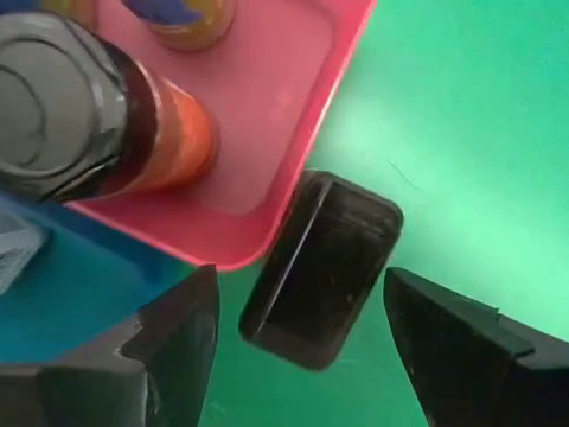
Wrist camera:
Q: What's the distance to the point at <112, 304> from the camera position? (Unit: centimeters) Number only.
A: 20.0
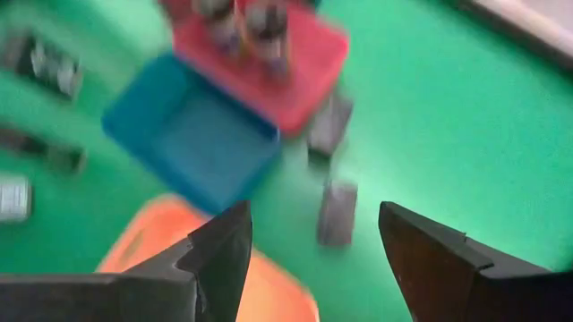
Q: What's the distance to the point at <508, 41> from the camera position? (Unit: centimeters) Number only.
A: 36.8
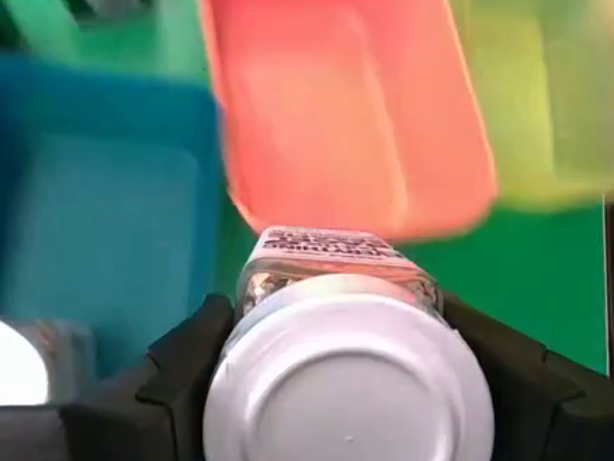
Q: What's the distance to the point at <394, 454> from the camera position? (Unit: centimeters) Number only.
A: 6.6
